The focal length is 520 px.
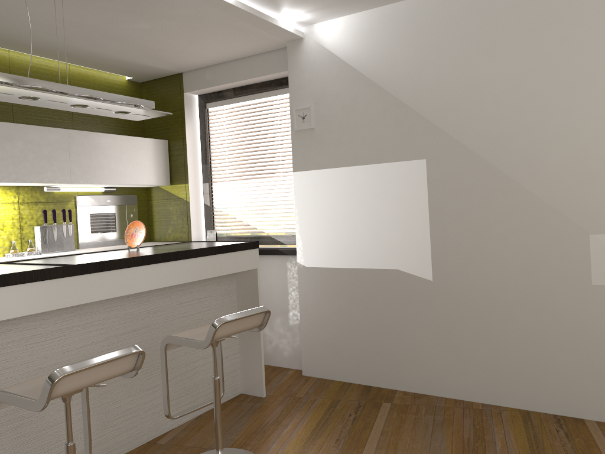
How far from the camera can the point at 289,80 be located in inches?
164

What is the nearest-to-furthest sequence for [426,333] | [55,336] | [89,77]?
1. [55,336]
2. [426,333]
3. [89,77]

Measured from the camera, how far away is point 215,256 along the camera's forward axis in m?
3.38

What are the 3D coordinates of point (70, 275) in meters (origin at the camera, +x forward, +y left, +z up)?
(2.50, 1.11, -0.23)

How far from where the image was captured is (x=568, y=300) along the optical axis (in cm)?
318

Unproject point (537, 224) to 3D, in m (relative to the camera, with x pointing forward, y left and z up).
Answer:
(3.25, -1.46, 0.02)

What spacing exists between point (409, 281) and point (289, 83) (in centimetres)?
181

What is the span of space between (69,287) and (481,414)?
2545 mm

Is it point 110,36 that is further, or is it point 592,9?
point 110,36

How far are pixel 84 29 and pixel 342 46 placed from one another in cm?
183

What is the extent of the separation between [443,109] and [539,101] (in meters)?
0.59

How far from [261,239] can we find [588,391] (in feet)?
9.05

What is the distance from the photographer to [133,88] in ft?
16.8

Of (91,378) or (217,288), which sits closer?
(91,378)

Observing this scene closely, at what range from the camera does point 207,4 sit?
10.9 feet

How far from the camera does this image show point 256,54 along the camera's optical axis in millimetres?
4445

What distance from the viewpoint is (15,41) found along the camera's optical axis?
3832 mm

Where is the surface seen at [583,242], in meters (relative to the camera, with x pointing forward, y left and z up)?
(3.12, -1.67, -0.09)

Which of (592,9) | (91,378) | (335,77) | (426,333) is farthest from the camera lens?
(335,77)

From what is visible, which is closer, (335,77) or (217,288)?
(217,288)

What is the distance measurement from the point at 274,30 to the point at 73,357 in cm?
259

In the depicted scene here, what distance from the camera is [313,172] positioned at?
408cm

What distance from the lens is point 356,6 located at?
3.70 m
